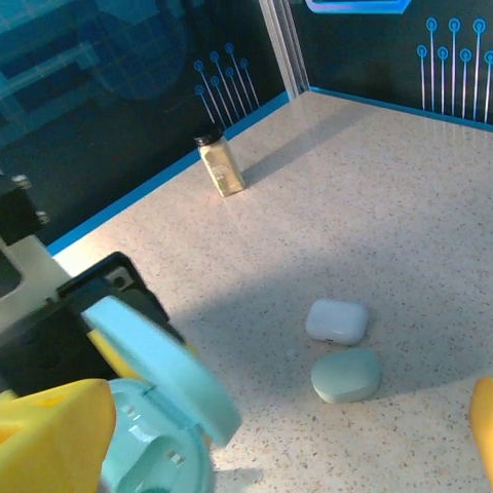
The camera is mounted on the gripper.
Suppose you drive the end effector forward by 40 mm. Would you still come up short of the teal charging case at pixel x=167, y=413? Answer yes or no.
no
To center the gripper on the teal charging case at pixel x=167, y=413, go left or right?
left
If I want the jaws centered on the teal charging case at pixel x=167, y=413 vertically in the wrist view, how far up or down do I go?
23 mm down
